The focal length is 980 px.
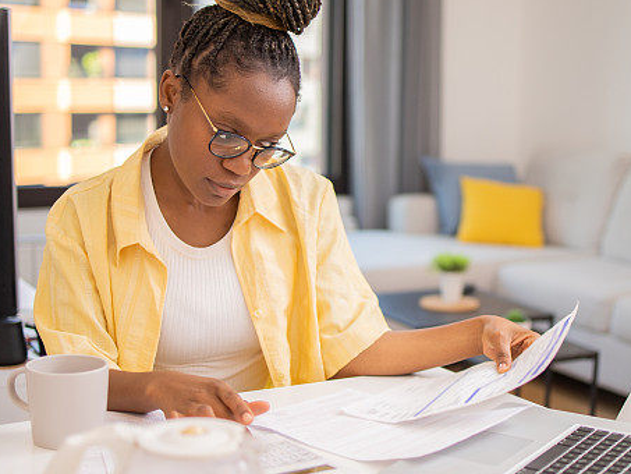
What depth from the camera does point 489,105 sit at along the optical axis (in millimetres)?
5316

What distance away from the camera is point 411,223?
4872mm

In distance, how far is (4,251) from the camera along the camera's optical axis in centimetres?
201

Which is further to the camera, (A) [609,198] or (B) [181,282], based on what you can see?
(A) [609,198]

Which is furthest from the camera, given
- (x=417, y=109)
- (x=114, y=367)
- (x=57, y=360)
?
(x=417, y=109)

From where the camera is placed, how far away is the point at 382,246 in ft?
14.7

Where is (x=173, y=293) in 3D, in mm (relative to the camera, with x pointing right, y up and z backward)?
(-206, -83, -1457)

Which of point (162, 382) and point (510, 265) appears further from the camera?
point (510, 265)

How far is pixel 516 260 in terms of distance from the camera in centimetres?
424

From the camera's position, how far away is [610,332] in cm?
353

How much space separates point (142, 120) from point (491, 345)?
3.58 meters

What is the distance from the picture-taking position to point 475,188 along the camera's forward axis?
4.69 meters

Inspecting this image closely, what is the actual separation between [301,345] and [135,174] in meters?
0.36

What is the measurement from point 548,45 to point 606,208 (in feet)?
3.82

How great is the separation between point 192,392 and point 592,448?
0.45 m

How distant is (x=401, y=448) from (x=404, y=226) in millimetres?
3838

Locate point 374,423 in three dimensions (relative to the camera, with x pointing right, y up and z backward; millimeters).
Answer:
(70, -221, -1162)

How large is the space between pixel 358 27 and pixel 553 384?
207 centimetres

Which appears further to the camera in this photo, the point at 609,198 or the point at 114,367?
the point at 609,198

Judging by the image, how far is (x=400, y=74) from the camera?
198 inches

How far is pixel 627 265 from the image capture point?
4131mm

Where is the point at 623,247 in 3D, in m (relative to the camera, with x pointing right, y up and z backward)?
(1.35, -0.05, -4.20)

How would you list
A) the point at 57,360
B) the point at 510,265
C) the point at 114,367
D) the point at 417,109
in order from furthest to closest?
the point at 417,109 > the point at 510,265 > the point at 114,367 > the point at 57,360
